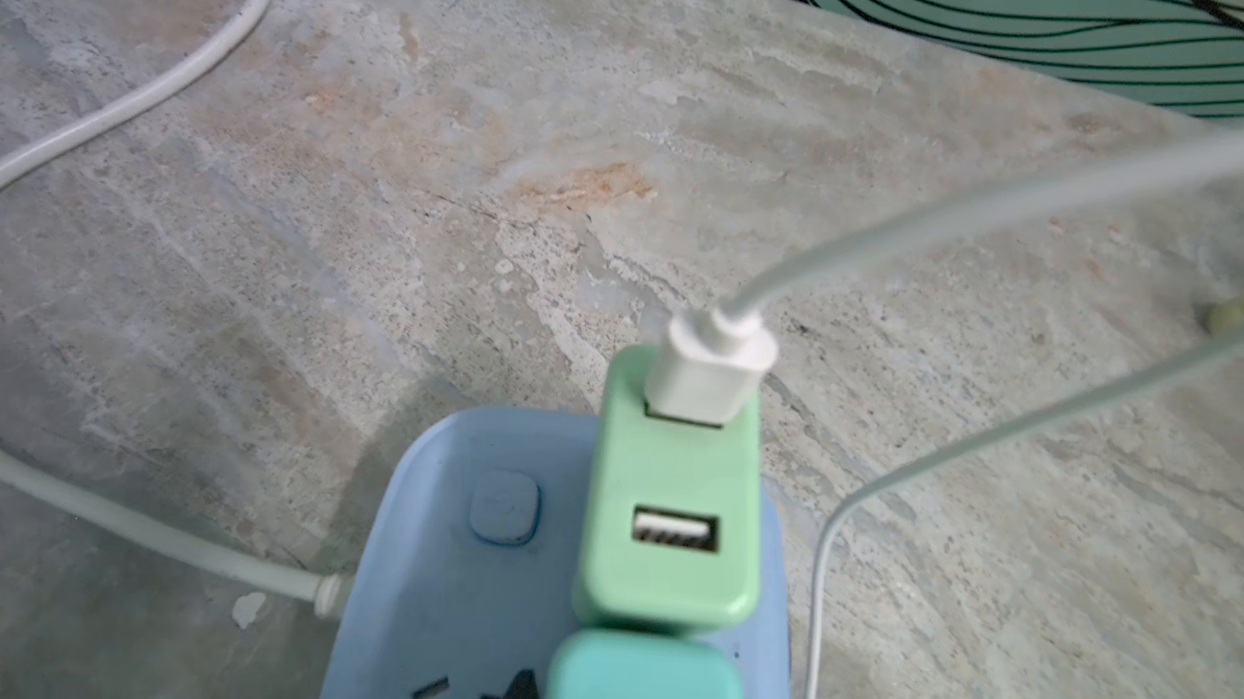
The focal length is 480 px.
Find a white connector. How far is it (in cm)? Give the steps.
Position in the image: (716, 357)
Edge pixels: (657, 355), (764, 375)
Span in the image = sqrt((764 - 657)^2 + (375 - 355)^2) = 109 px
True span: about 1.6 cm
Depth = focal length * true span / span in the image = 480 * 1.6 / 109 = 7.0 cm
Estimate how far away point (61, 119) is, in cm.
17.3
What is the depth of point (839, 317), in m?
0.18
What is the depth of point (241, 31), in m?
0.20
